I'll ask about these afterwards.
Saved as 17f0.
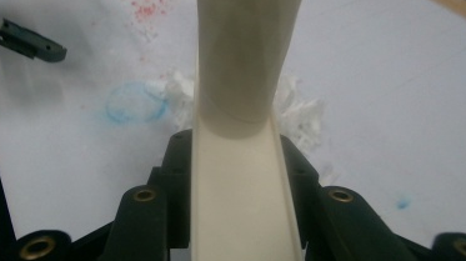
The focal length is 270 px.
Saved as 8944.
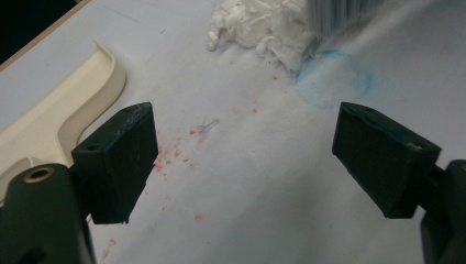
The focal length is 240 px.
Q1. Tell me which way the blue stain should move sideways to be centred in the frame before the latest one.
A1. right

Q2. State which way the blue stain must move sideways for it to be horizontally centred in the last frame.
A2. left

